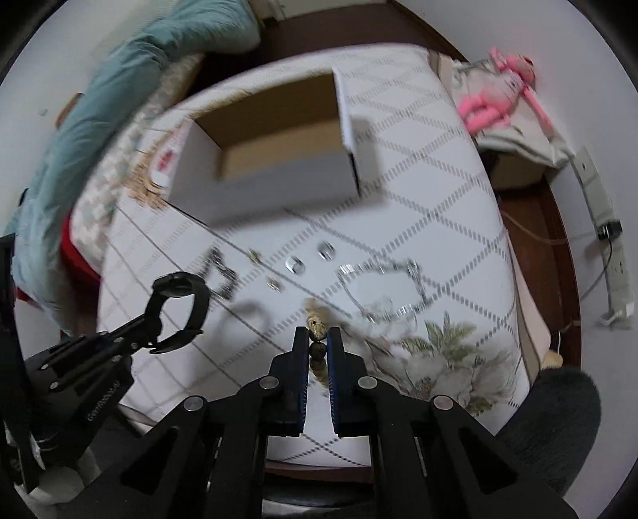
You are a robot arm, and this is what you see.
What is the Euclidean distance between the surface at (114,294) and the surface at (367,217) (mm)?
Straight line: 377 mm.
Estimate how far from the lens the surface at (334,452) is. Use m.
Roughly 0.172 m.
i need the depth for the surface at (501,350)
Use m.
It's 0.155 m away.
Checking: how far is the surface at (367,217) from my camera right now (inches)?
Depth: 8.4 in.
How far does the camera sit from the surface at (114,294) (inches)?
It's roughly 11.3 in from the lens.
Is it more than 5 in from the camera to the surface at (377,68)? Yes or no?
Yes.
